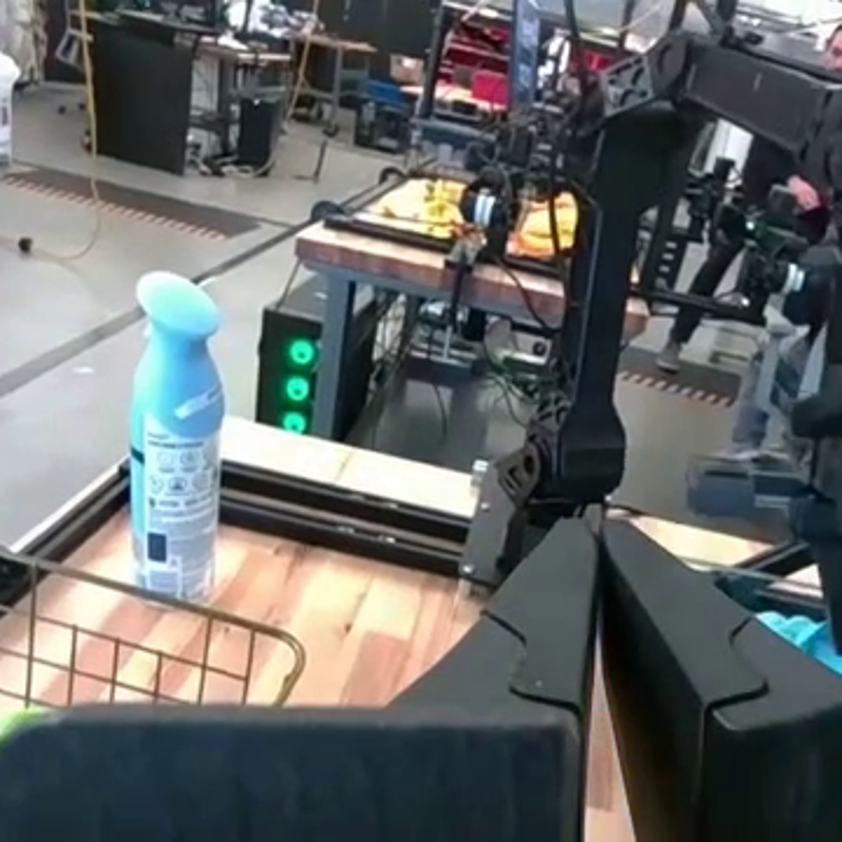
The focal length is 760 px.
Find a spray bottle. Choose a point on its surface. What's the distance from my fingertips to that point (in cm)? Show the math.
Where the fingertips would meet: at (601, 560), depth: about 11.0 cm
Spray bottle: at (176, 387), depth: about 49.8 cm
Forward = object depth - fingertip depth = 49.8 - 11.0 = 38.8 cm
Right of the fingertips: about -24.4 cm
Down from the fingertips: about -4.6 cm
Straight-line distance = sqrt(forward^2 + right^2 + down^2) = sqrt(38.8^2 + (-24.4)^2 + (-4.6)^2) = 46.1 cm
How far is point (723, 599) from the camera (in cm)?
7.9
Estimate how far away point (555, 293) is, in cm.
162.2
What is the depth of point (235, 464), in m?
0.742
